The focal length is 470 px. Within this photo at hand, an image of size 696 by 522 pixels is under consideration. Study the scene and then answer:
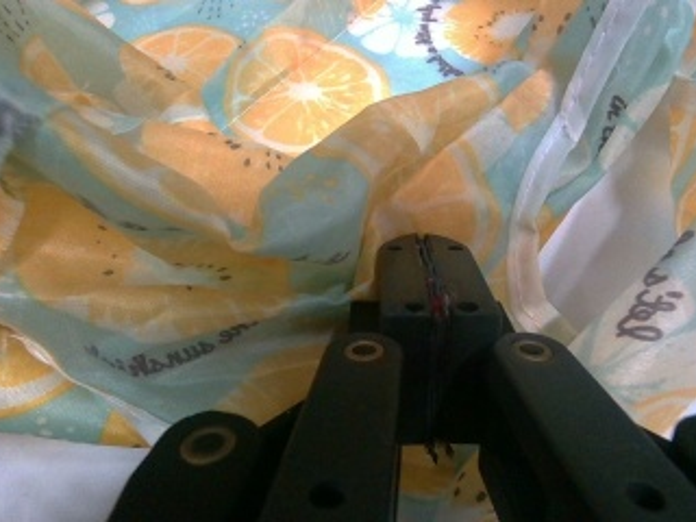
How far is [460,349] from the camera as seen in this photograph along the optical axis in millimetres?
76

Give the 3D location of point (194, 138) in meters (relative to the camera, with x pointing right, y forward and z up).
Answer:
(-0.028, 0.090, 0.023)

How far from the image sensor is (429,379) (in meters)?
0.078

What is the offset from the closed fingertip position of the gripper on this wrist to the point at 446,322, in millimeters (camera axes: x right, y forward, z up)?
(-1, -36, -8)

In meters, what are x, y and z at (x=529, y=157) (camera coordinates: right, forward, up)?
(0.038, 0.096, 0.021)

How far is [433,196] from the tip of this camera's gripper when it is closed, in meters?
0.022

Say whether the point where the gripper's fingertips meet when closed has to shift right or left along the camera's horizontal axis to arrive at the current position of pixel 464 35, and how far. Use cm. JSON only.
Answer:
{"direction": "right", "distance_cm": 2.4}

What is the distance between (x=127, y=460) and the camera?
3.59 inches

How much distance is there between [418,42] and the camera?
0.161 m

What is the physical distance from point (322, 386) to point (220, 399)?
33 millimetres

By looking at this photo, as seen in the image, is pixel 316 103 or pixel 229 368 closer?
pixel 229 368

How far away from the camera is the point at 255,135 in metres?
0.142

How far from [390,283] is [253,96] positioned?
0.307 feet

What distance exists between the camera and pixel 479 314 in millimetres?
74

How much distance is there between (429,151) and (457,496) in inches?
2.48

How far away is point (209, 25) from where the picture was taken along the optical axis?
0.176 metres

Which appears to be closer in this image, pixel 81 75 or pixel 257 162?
pixel 257 162

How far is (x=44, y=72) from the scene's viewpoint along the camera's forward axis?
0.422 ft

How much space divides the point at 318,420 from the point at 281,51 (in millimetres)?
133

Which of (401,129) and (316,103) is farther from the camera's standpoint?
(316,103)

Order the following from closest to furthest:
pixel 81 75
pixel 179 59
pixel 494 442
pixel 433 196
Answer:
1. pixel 494 442
2. pixel 433 196
3. pixel 81 75
4. pixel 179 59

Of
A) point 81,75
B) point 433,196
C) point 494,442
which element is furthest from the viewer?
point 81,75

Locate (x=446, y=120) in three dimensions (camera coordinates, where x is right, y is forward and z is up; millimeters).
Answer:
(19, 91, 27)

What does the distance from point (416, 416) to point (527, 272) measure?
3.8 cm

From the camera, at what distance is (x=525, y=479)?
0.196ft

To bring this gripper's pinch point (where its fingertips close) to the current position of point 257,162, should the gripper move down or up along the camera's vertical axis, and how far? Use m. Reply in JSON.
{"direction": "up", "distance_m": 0.022}

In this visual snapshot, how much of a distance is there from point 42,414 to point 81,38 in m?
0.098
